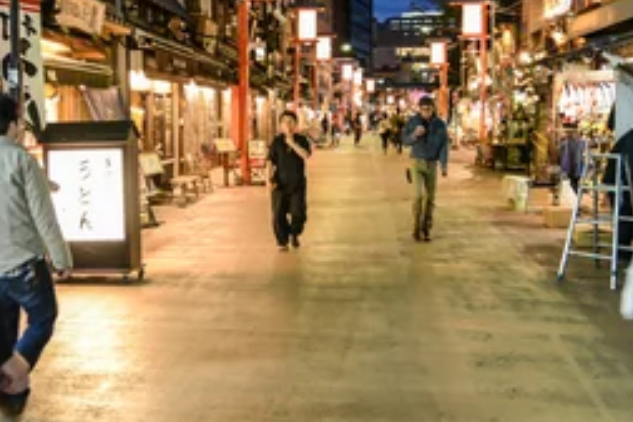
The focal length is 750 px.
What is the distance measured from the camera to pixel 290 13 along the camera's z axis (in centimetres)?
4651

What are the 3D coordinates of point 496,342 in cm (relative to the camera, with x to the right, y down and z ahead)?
(153, 111, 656)

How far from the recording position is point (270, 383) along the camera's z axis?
5596mm

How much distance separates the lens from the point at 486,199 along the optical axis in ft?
55.1

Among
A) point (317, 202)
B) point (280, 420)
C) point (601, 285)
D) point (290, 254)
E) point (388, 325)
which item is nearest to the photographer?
point (280, 420)

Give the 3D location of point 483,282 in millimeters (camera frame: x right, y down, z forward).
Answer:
(1919, 802, 8767)

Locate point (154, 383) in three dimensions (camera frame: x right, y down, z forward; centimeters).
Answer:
(-120, 125, 564)

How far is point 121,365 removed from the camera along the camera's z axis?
6.03 metres

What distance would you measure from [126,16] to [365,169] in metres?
10.3

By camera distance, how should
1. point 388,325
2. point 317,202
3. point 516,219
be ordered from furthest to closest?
point 317,202
point 516,219
point 388,325

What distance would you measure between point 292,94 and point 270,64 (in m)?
12.3

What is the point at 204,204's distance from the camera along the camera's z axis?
16068 millimetres

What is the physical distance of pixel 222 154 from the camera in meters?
21.6

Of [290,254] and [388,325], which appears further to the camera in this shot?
[290,254]

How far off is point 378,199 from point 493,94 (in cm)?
1640

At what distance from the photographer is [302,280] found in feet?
29.3

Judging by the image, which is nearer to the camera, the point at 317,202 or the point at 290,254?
the point at 290,254

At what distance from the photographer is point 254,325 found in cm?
708

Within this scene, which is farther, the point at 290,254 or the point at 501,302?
the point at 290,254

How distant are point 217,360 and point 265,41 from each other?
30.8 meters

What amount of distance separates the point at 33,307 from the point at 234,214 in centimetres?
931

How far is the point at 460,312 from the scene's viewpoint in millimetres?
7488

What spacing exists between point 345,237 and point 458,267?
103 inches
